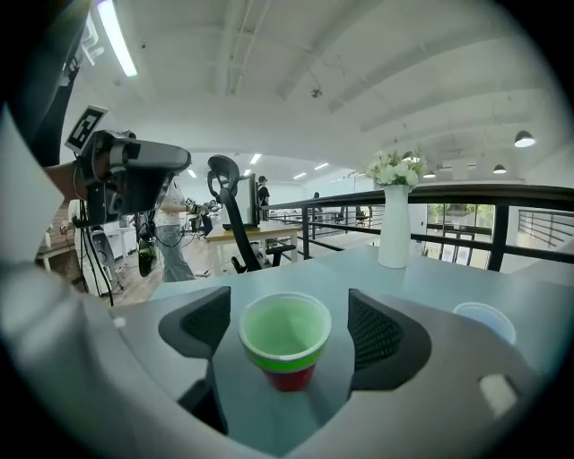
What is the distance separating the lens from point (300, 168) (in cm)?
515.9

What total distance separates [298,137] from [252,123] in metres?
1.106

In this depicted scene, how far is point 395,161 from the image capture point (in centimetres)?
29.0

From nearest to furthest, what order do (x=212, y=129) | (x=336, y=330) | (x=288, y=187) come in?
(x=336, y=330), (x=212, y=129), (x=288, y=187)

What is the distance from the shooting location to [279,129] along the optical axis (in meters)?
2.675

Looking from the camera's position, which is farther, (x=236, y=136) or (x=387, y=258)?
(x=236, y=136)

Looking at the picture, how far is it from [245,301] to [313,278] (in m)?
0.179

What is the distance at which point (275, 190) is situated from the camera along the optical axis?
211.13 inches

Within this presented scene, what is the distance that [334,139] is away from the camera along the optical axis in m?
3.301

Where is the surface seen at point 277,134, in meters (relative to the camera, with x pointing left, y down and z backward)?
(0.226, -2.051, -2.691)

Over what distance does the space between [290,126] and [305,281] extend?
3442mm

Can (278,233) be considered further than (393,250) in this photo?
Yes

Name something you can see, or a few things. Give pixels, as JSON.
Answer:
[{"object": "red cup", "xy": [290, 379]}, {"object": "blue cup", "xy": [484, 320]}, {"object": "green cup", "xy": [285, 330]}]

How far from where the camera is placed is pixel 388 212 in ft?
1.141

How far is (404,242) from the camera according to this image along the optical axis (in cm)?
31.8

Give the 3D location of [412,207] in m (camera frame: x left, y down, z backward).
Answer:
(-5.441, -0.806, -4.703)

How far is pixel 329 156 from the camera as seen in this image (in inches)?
133.61

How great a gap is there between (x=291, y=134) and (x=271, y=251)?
296.5cm
